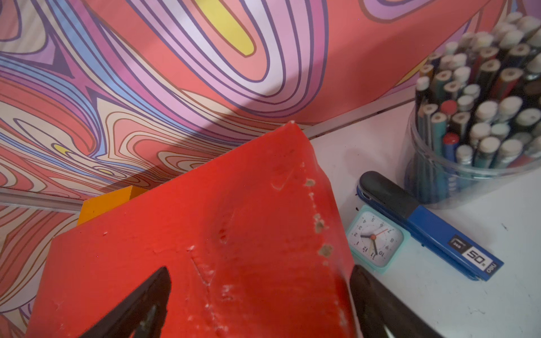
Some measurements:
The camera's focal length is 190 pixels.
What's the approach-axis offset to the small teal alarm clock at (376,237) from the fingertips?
To be level with the small teal alarm clock at (376,237), the gripper must still advance 0.121 m.
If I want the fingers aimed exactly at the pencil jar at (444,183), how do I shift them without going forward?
The end effector points straight at the pencil jar at (444,183) after shifting 0.161 m right and 0.002 m up.
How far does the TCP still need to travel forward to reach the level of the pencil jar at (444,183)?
Measured along the approach axis, the fingertips are short of the pencil jar at (444,183) by 0.084 m.
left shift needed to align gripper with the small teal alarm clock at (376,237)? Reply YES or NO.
NO
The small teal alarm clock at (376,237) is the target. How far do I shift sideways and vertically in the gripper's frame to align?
The in-plane displacement from the gripper axis to the small teal alarm clock at (376,237) amounts to 0.146 m right and 0.095 m down.
